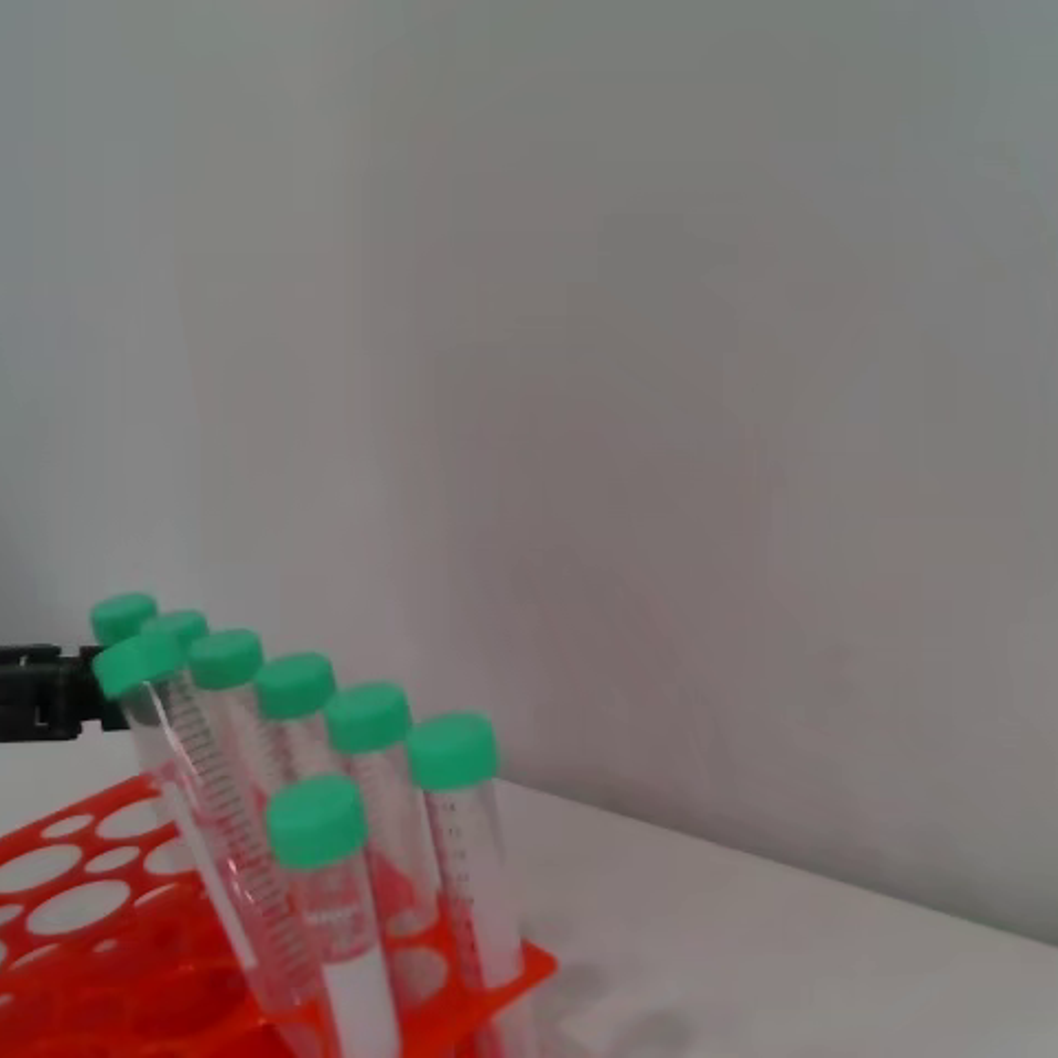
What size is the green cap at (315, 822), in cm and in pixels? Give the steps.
Physical span ≈ 2.3 cm
Edges: (267, 834), (362, 811)
Apparent span = √((362 − 267)² + (834 − 811)²) = 98 px
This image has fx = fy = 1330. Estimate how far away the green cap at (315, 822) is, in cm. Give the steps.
Depth = focal length × physical span ÷ apparent span = 1330 × 2.3 ÷ 98 = 31.2 cm
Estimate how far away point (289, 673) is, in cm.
40.6
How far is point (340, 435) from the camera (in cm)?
56.4
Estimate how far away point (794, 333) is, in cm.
41.8
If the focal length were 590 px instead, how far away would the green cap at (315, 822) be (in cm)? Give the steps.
Depth = focal length × physical span ÷ apparent span = 590 × 2.3 ÷ 98 = 13.8 cm
